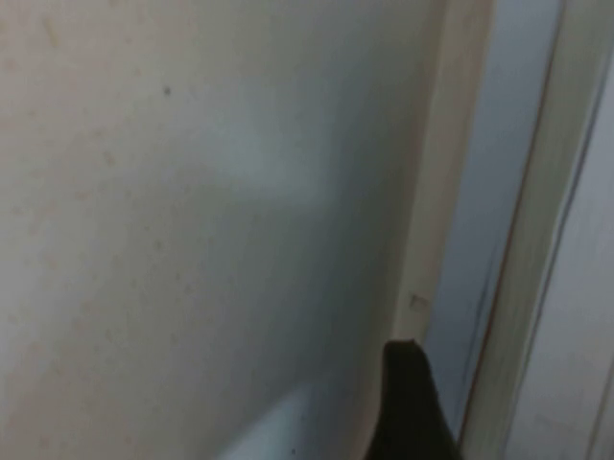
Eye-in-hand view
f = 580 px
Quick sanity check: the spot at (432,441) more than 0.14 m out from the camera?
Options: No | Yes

No

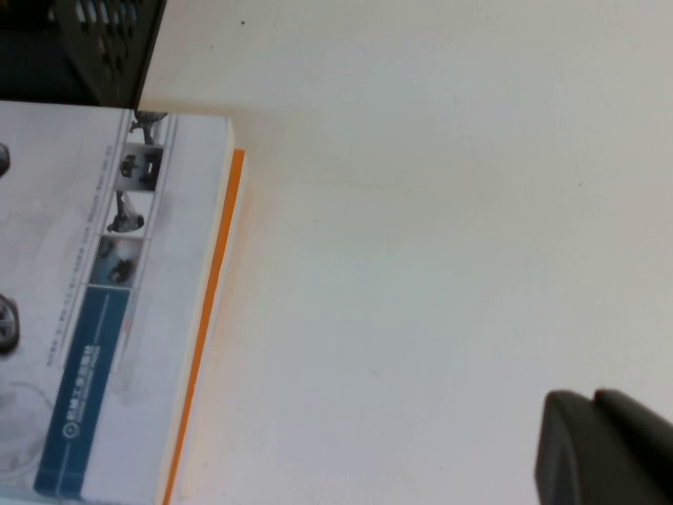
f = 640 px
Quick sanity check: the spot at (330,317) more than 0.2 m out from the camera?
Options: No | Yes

Yes

